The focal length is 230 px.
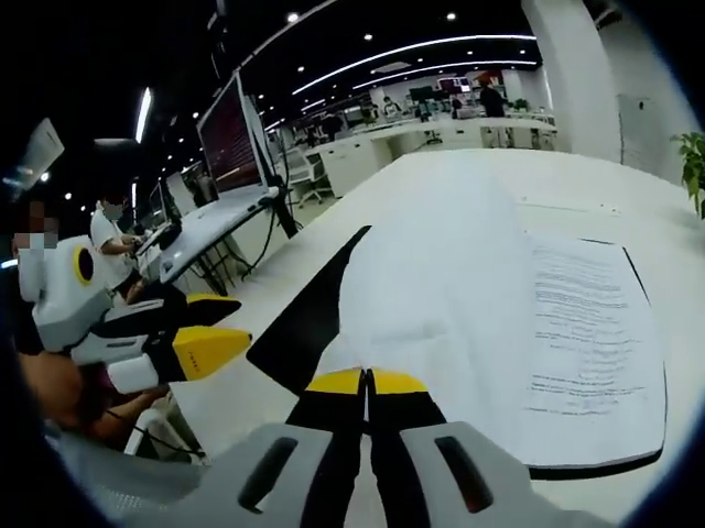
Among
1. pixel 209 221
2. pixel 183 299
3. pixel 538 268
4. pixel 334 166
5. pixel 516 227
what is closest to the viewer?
pixel 183 299

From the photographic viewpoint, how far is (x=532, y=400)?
4.64 inches

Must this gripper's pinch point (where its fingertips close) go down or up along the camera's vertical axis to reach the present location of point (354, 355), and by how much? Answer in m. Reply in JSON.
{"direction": "down", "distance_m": 0.022}

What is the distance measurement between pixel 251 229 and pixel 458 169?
1690 millimetres

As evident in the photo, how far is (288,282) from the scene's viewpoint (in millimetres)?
367

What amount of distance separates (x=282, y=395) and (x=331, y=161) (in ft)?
9.174

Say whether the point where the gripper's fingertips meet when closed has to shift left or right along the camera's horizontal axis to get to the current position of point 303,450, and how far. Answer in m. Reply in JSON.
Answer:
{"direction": "left", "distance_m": 0.020}

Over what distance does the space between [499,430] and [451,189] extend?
49.5 centimetres

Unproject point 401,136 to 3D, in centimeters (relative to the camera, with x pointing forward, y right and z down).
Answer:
(289.2, 56.4, -189.2)

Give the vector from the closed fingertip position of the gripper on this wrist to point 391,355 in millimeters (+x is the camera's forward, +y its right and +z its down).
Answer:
(77, 23, 18)

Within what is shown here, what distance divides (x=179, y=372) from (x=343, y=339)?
171mm

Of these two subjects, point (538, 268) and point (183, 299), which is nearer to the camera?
point (183, 299)

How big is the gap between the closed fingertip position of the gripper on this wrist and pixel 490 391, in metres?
0.101

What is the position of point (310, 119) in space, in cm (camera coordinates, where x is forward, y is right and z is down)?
(474.9, -127.0, -369.9)

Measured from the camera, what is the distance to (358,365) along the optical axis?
0.204m

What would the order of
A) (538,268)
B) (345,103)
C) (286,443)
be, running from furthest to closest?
(345,103), (538,268), (286,443)

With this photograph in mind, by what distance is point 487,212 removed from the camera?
0.365 meters

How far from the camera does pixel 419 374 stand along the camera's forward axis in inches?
6.99

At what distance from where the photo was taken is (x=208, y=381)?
23.1 cm

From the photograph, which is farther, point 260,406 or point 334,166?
point 334,166

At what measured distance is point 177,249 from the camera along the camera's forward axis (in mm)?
349

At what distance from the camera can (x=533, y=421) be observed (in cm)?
10.5

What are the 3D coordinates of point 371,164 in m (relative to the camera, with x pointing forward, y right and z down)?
(2.384, 0.110, -1.164)

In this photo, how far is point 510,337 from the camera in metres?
0.171

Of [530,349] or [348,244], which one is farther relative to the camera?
[348,244]

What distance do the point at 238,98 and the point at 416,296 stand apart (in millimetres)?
420

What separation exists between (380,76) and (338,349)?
6698 millimetres
